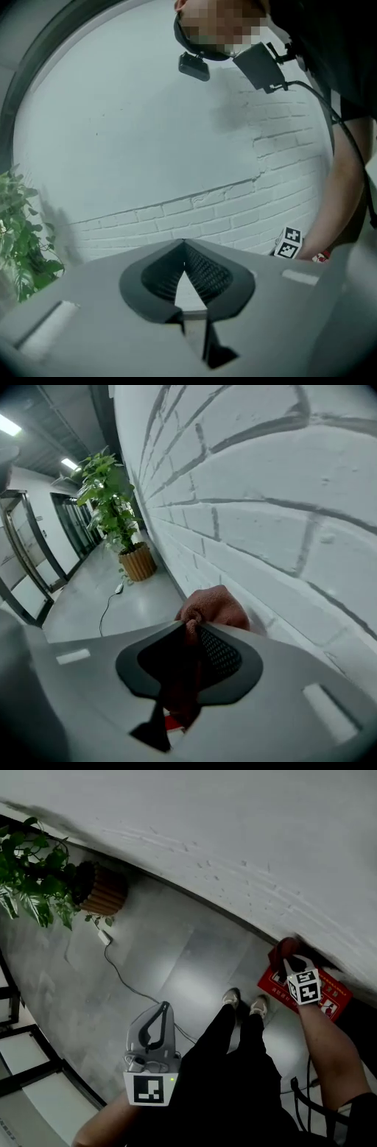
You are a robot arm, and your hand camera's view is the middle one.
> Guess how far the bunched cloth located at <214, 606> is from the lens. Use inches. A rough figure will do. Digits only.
4
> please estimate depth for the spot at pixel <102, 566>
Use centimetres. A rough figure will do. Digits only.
209
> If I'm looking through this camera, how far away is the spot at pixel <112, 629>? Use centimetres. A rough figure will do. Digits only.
92
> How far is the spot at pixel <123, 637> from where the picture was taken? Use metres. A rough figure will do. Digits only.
0.07
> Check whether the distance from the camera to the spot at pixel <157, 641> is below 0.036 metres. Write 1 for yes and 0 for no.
0
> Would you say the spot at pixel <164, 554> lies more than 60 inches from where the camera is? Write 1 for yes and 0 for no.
0
